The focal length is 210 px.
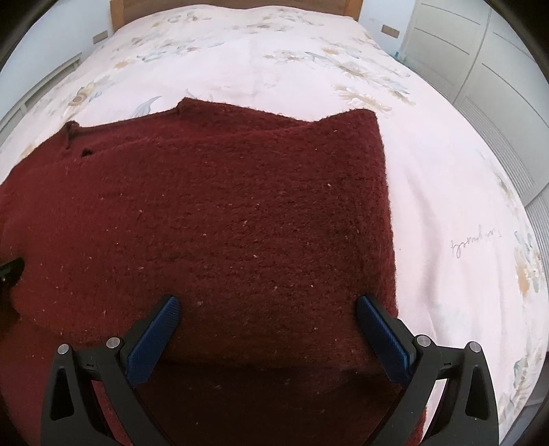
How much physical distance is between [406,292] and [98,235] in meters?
0.20

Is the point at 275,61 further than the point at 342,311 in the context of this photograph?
Yes

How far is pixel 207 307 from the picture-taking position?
0.308 ft

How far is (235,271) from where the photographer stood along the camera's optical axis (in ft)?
0.33

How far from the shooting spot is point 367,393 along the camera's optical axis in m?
0.08

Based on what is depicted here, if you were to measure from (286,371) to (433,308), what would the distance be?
10.7cm

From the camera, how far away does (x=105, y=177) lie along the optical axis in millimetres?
123

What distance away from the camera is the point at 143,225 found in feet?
0.36

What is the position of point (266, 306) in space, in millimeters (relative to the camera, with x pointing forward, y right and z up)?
(95, -2, -34)

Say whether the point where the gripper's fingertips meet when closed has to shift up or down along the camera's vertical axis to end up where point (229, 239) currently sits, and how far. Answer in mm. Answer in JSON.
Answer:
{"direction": "up", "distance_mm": 34}

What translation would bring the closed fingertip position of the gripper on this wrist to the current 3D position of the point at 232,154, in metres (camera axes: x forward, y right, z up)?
(0.005, -0.027, 0.090)

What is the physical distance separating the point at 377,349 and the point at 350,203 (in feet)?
0.26

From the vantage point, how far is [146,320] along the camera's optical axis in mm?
74

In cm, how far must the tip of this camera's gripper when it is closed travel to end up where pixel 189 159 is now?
10.4

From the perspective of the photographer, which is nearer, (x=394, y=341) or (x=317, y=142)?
(x=394, y=341)

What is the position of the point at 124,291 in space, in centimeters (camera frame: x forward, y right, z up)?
(9.2, -8.0, -3.1)

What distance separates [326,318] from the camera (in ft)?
0.31

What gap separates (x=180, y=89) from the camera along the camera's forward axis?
20.5cm

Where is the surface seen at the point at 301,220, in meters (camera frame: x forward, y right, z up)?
(0.116, 0.017, 0.008)

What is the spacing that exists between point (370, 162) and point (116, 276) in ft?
0.55

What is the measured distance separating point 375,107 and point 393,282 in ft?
0.77

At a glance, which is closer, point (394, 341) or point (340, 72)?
point (394, 341)

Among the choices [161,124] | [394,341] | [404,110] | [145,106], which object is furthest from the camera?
[404,110]

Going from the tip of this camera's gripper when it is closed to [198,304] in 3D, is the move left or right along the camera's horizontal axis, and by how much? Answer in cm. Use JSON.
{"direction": "left", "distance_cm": 3.6}

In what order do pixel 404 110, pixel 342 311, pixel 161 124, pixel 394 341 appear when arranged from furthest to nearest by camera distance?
pixel 404 110 → pixel 161 124 → pixel 342 311 → pixel 394 341

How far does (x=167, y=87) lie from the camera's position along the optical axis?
211 millimetres

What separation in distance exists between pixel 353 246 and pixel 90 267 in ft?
0.52
